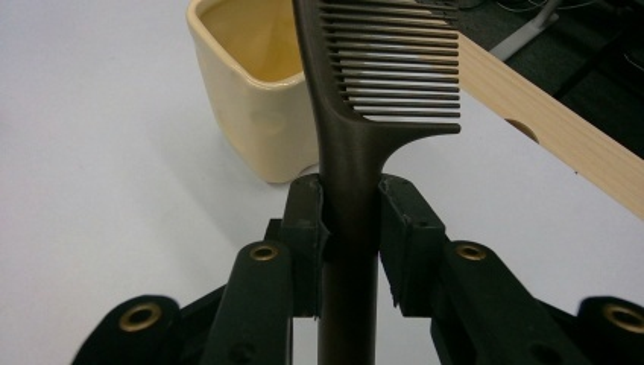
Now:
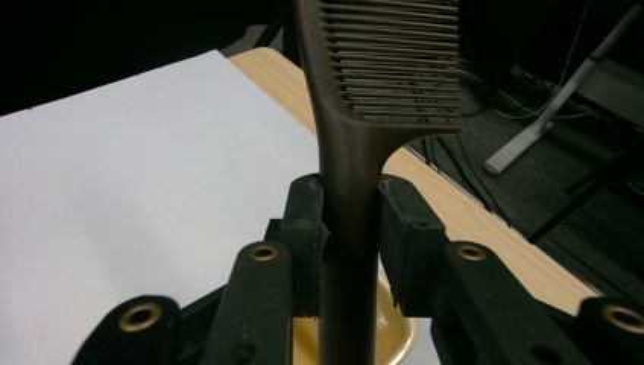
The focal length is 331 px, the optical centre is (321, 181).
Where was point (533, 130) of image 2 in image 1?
[536, 23]
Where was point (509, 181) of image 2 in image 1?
hidden
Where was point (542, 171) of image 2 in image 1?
[541, 66]
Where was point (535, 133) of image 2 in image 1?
[537, 26]
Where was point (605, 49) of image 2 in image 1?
out of view
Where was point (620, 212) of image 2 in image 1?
[613, 104]
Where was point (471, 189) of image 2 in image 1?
hidden
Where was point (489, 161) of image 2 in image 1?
hidden
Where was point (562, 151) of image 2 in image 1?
[564, 46]
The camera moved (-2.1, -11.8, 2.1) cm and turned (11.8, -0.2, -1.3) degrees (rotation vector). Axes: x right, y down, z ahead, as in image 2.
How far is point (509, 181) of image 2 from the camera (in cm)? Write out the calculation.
Same point in image 1: hidden, so can't triangulate
Depth ≈ 127.1 cm
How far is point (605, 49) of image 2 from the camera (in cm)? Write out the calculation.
Same point in image 1: out of view, so can't triangulate
Depth ≈ 110.3 cm
